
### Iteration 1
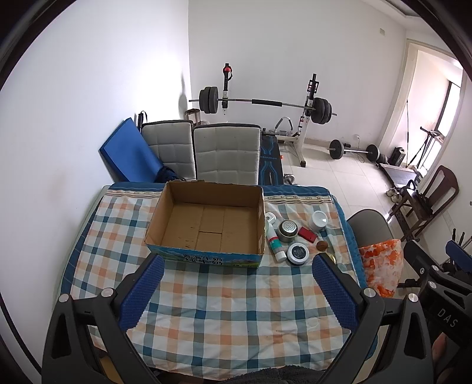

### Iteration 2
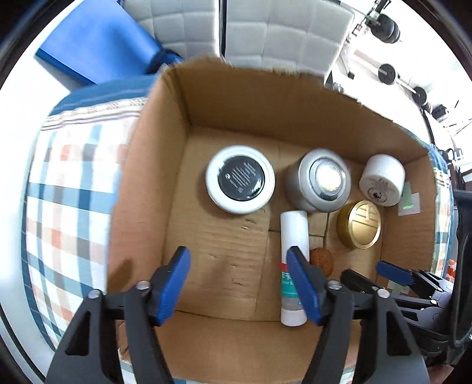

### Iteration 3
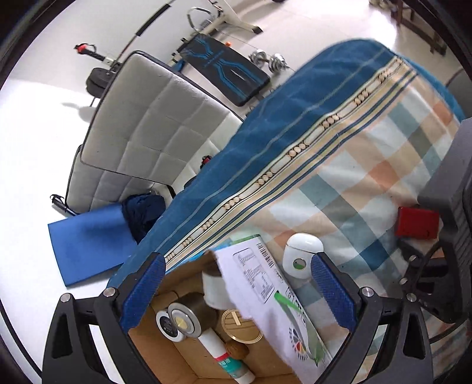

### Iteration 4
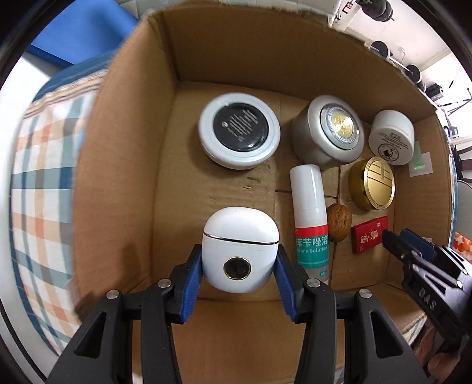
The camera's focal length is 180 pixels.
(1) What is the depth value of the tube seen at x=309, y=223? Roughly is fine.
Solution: 14 cm
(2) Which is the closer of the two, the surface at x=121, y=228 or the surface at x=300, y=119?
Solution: the surface at x=121, y=228
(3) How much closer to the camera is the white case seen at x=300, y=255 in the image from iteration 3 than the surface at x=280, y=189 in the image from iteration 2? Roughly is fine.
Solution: 3 cm
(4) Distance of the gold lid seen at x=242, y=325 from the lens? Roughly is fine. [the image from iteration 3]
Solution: 18 cm
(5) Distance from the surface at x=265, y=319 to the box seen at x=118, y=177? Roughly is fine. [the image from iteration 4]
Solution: 16 cm
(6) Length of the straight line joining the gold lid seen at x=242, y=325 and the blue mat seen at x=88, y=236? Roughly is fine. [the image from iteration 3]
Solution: 78 cm
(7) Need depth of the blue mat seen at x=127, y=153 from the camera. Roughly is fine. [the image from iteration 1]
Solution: 84 cm
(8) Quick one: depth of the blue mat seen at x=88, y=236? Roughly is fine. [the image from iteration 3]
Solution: 58 cm
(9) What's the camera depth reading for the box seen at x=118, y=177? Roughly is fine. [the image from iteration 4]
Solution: 9 cm
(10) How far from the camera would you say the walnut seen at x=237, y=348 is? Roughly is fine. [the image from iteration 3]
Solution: 20 cm
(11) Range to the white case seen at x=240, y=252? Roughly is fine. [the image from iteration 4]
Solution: 10 cm
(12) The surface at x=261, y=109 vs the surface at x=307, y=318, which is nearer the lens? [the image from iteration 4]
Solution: the surface at x=307, y=318
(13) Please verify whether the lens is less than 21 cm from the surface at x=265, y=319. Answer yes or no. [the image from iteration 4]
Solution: yes
